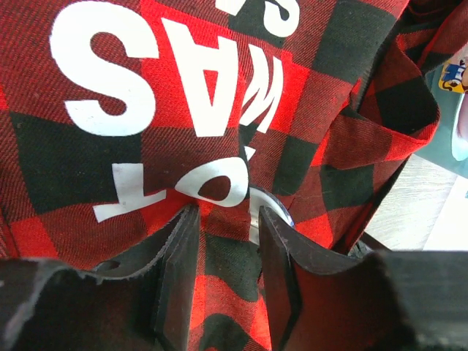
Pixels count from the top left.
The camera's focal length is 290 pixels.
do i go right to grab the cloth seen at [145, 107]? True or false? False
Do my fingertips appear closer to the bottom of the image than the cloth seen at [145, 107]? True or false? True
